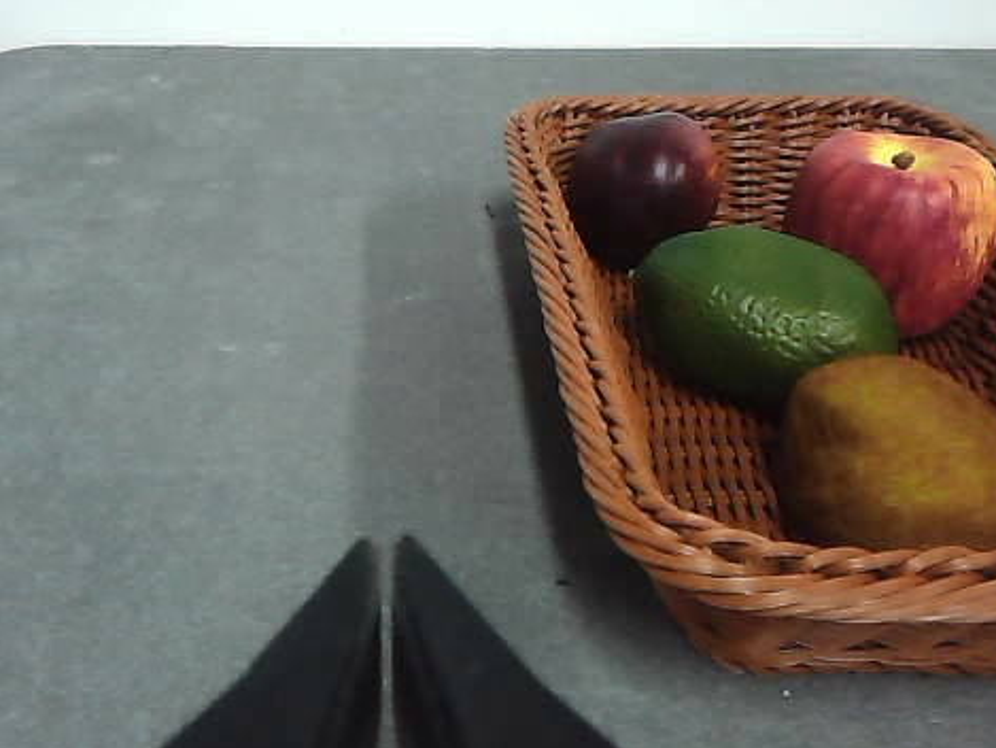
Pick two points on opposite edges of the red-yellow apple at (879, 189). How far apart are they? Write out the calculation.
Physical size ≈ 7.2 cm
Edges: (824, 140), (982, 281)
Apparent size = sqrt((982 - 824)^2 + (281 - 140)^2) = 212 px
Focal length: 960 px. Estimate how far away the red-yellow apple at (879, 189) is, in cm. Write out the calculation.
Distance = focal length * physical size / apparent size = 960 * 7.2 / 212 = 32.6 cm
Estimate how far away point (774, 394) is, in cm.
30.4
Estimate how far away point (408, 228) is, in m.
0.462
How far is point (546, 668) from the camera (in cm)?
25.0
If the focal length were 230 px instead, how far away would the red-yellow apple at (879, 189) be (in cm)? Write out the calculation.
Distance = focal length * physical size / apparent size = 230 * 7.2 / 212 = 7.8 cm
